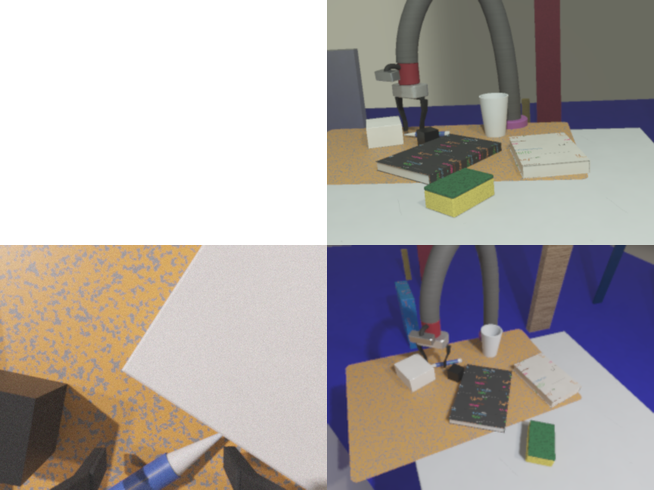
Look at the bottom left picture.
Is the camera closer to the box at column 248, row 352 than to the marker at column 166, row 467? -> yes
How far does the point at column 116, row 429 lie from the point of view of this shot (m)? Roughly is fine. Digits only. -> 0.17
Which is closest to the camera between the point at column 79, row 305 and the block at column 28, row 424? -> block at column 28, row 424
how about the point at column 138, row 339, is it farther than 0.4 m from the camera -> no
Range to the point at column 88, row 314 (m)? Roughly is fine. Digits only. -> 0.16
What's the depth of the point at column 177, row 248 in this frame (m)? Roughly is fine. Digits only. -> 0.16
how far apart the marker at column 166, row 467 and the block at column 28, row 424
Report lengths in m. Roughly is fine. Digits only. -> 0.07
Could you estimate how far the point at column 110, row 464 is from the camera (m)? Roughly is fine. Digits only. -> 0.17
